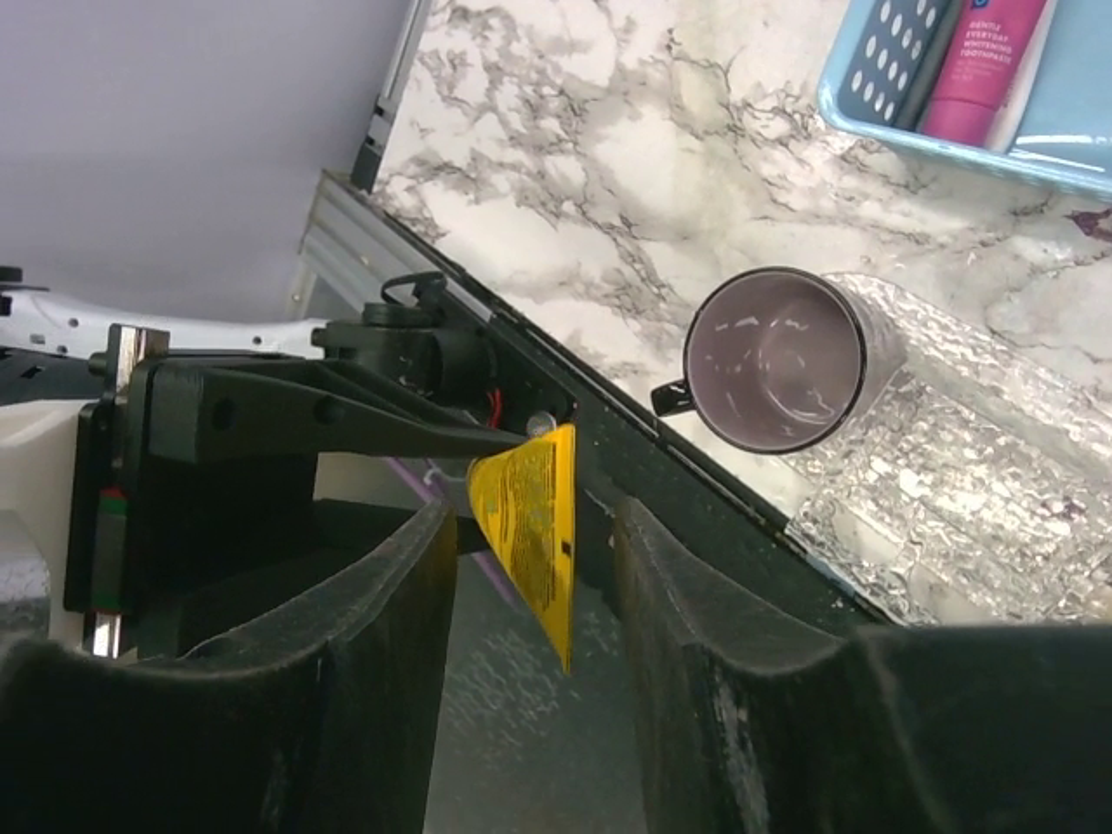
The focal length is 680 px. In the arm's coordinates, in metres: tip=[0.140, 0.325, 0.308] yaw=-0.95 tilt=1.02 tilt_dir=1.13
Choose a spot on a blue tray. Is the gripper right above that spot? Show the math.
Blue tray: at (1060, 152)
Where the gripper would land: (534, 511)
Error right in the image ≈ 0.080 m
Error up in the image ≈ 0.138 m
Image right, in the arm's axes = (cos(yaw), sin(yaw)) = (cos(-0.95), sin(-0.95)) = (0.582, -0.813)
Image up, in the arm's axes = (-sin(yaw), cos(yaw)) = (0.813, 0.582)
Move = error right · image right + error up · image up = 0.080 · (0.582, -0.813) + 0.138 · (0.813, 0.582) = (0.159, 0.015) m
New position = tip + move = (0.140, 0.325) + (0.159, 0.015) = (0.299, 0.340) m
Distance to move = √(0.159² + 0.015²) = 0.160 m
Lined up (within 0.02 m)? 0.160 ≥ 0.02, so no
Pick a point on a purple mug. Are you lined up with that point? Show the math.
Purple mug: at (789, 357)
Where the gripper would land: (534, 511)
Error right in the image ≈ -0.048 m, ignoring height (the point only appears right of the landing spot because of the viewpoint)
Error up in the image ≈ 0.049 m
Image right, in the arm's axes = (cos(yaw), sin(yaw)) = (cos(-0.95), sin(-0.95)) = (0.582, -0.813)
Image up, in the arm's axes = (-sin(yaw), cos(yaw)) = (0.813, 0.582)
Move = error right · image right + error up · image up = -0.048 · (0.582, -0.813) + 0.049 · (0.813, 0.582) = (0.012, 0.068) m
New position = tip + move = (0.140, 0.325) + (0.012, 0.068) = (0.152, 0.393) m
Distance to move = √(0.012² + 0.068²) = 0.069 m
Lined up (within 0.02 m)? 0.069 ≥ 0.02, so no
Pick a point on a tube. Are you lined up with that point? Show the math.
Tube: at (994, 33)
Where the gripper would land: (534, 511)
Error right in the image ≈ 0.059 m
Error up in the image ≈ 0.187 m
Image right, in the arm's axes = (cos(yaw), sin(yaw)) = (cos(-0.95), sin(-0.95)) = (0.582, -0.813)
Image up, in the arm's axes = (-sin(yaw), cos(yaw)) = (0.813, 0.582)
Move = error right · image right + error up · image up = 0.059 · (0.582, -0.813) + 0.187 · (0.813, 0.582) = (0.186, 0.061) m
New position = tip + move = (0.140, 0.325) + (0.186, 0.061) = (0.326, 0.386) m
Distance to move = √(0.186² + 0.061²) = 0.196 m
Lined up (within 0.02 m)? 0.196 ≥ 0.02, so no
